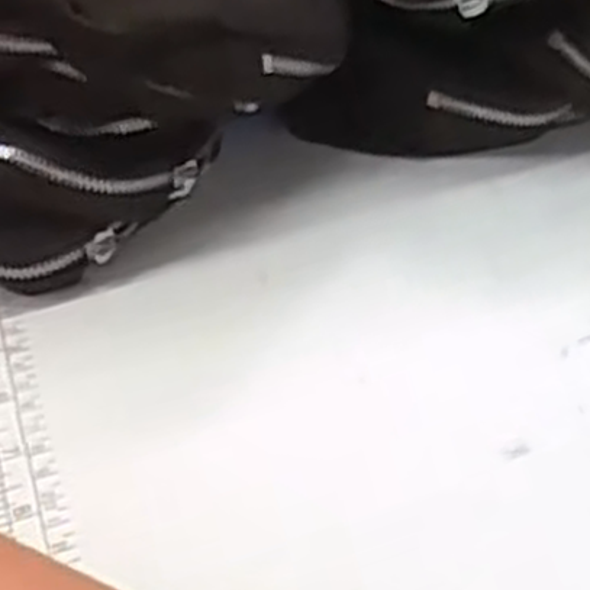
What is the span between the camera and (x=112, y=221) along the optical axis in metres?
0.430

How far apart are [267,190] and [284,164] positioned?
18 millimetres

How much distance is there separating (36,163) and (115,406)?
9.4cm

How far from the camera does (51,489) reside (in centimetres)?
36.8

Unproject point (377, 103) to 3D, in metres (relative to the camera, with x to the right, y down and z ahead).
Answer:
(0.034, -0.080, 0.478)

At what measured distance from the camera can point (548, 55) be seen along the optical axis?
45.6 cm

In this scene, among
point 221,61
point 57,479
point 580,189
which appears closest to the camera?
point 57,479

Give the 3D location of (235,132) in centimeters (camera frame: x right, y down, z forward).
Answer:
(-2.6, -7.0, 50.5)

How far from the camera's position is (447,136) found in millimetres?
479

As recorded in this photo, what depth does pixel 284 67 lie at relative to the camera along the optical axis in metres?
0.432

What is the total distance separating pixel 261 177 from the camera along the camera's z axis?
48.8 centimetres

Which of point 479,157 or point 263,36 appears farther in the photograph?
point 479,157

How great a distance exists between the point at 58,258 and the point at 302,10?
0.128 m

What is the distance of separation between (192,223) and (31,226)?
0.224ft

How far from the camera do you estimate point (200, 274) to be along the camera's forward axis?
436 mm

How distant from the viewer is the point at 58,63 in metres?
0.417

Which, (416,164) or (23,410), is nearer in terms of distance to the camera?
(23,410)

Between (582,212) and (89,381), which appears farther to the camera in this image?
(582,212)

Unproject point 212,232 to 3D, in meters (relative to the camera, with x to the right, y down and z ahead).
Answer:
(-0.032, -0.025, 0.459)

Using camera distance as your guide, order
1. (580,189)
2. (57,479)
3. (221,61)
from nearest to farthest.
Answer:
(57,479) → (221,61) → (580,189)

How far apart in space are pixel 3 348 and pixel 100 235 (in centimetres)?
5.1

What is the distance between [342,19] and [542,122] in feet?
0.307

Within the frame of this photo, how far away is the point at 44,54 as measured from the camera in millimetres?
414
